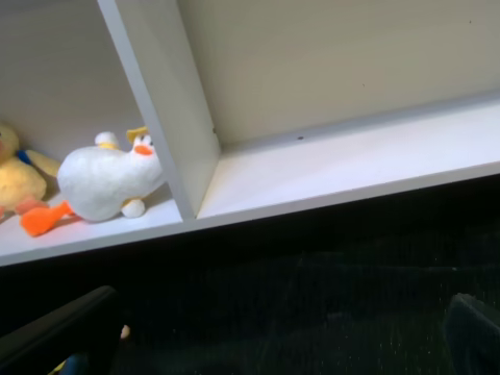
Operator: To line the yellow duck plush @ 6,177 up vertically with the white duck plush @ 108,178 in the picture, must the yellow duck plush @ 6,177 slide to the right?
Robot: yes
Operator: If every pixel's y is replaced by the image height minus y, which side of the white duck plush @ 108,178 does the yellow duck plush @ 6,177 land on, right or left?
Robot: left
